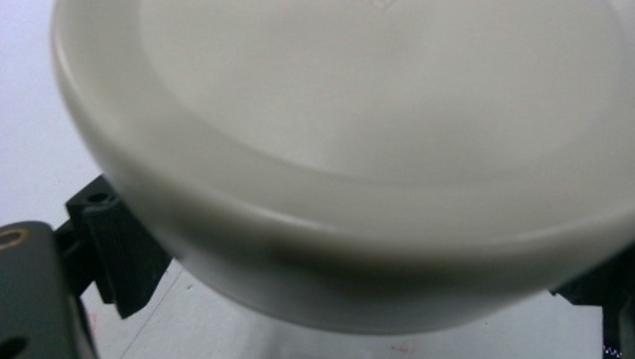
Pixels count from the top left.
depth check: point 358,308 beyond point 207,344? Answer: no
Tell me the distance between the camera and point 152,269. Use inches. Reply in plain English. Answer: In camera coordinates, point 152,269 has a depth of 3.1 inches.
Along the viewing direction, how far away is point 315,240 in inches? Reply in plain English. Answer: Point 315,240 is at a depth of 2.4 inches.
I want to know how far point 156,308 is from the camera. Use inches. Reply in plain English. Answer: The camera is separated from point 156,308 by 6.1 inches.
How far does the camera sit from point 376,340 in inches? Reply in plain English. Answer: The photo places point 376,340 at a depth of 5.8 inches.
